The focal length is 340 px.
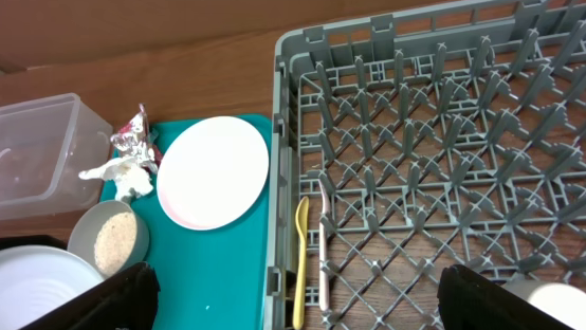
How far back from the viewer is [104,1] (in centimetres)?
61.6

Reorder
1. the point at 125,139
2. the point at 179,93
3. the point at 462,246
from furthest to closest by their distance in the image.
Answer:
the point at 179,93, the point at 125,139, the point at 462,246

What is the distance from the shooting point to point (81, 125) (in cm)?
55.9

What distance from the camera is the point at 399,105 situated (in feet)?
1.560

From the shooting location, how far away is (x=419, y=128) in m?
0.474

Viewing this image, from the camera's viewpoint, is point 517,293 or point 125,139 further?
point 125,139

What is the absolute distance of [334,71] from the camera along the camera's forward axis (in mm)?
537

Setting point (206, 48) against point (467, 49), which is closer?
point (467, 49)

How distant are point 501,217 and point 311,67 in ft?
1.087

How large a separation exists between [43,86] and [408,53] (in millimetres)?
779

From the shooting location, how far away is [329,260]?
427 mm

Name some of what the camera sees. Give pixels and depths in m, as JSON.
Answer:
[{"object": "white cup", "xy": [567, 311], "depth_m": 0.271}]

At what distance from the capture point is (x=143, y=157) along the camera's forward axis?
21.50 inches

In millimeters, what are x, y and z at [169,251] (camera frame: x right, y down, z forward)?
(-183, 128, 516)

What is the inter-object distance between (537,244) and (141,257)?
1.694ft

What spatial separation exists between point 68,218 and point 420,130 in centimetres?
59.2

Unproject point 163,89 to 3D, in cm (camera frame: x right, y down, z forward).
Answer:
(-24.9, -14.6, 65.9)

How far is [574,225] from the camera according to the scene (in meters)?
0.383
